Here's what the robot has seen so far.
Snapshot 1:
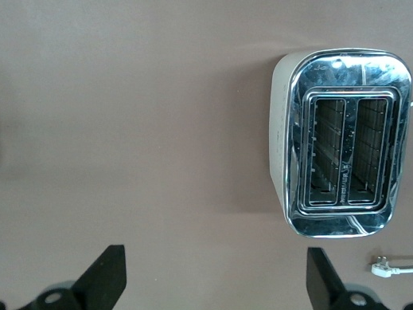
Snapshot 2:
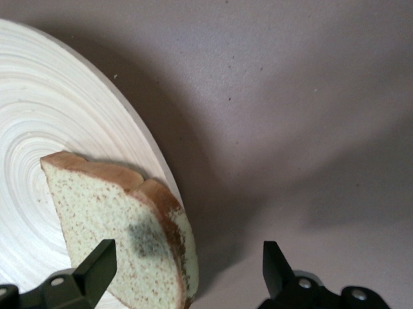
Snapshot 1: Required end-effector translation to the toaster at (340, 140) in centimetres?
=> Right 13.9 cm; up 3.5 cm; forward 22.3 cm.
